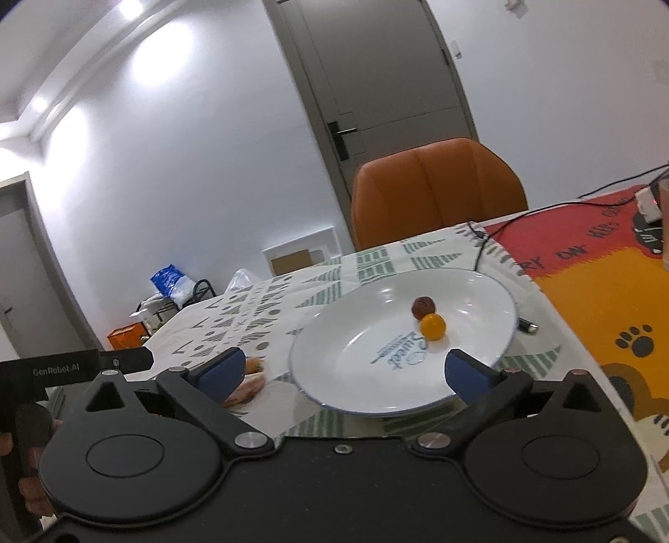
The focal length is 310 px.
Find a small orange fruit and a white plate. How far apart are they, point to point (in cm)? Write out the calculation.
Small orange fruit: pixel (433, 327), depth ~ 27.3 cm
White plate: pixel (363, 357), depth ~ 29.4 cm
Gap across the image ~ 7.0 cm
Depth gap = 29.4 - 27.3 = 2.1 cm
Straight-line distance = sqrt(gap across the image**2 + depth gap**2) = sqrt(7.0**2 + 2.1**2) = 7.3 cm
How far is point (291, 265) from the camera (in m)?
1.837
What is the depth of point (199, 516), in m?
0.034
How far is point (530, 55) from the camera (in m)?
0.709
